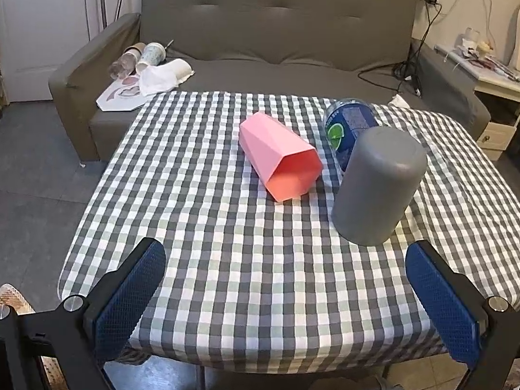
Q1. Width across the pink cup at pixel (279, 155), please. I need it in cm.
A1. about 5.9 cm

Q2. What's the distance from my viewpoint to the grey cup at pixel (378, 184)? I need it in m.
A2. about 0.232 m

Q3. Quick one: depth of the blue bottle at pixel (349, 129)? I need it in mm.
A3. about 331 mm

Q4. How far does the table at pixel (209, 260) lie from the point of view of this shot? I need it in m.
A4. about 0.244 m

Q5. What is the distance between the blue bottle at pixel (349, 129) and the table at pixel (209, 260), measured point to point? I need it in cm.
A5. about 20.7 cm

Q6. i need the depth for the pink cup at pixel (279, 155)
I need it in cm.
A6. about 27.9 cm

